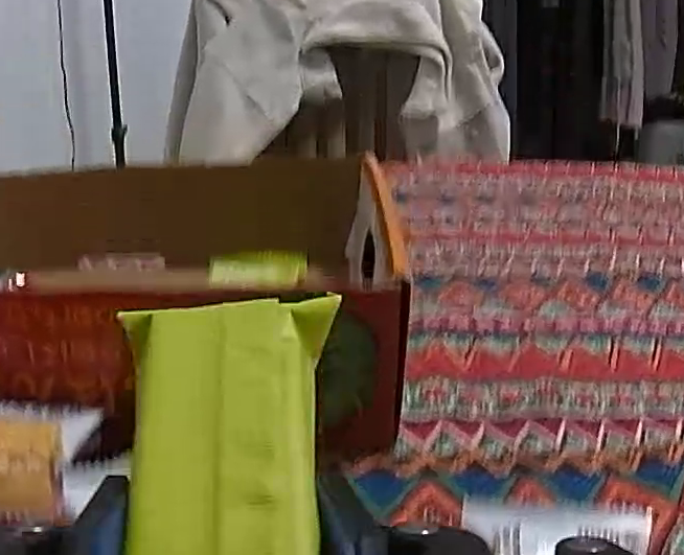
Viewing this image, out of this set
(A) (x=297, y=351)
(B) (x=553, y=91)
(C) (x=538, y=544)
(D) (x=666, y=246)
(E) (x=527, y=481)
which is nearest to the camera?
(A) (x=297, y=351)

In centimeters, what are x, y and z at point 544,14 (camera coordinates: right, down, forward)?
(89.0, -112.0, 312.9)

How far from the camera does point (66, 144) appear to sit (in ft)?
6.15

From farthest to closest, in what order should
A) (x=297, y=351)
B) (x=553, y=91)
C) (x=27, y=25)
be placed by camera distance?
(x=553, y=91), (x=27, y=25), (x=297, y=351)

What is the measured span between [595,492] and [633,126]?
3177 millimetres

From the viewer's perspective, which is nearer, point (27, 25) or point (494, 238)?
point (494, 238)

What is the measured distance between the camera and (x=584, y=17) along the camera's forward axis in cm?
314.4

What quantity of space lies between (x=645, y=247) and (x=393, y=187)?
9.52 inches

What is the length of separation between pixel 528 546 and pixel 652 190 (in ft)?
1.82

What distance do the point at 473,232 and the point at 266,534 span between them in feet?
1.54

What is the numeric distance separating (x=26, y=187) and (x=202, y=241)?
4.80 inches

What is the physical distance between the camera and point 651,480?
0.887ft

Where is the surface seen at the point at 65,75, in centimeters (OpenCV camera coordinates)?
(-68.5, -51.8, 183.1)

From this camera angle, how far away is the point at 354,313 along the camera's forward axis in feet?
0.89

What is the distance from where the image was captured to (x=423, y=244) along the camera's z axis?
0.54 meters

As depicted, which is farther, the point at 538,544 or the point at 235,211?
the point at 235,211

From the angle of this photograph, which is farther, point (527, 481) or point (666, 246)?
point (666, 246)

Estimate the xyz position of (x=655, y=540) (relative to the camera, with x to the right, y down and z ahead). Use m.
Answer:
(0.108, 0.086, 0.236)

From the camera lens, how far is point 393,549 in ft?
0.32

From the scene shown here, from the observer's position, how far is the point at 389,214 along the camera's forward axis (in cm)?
34.8

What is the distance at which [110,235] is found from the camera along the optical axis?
487mm

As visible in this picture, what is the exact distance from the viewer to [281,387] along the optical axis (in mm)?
141

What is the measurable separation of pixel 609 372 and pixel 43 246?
0.36 metres
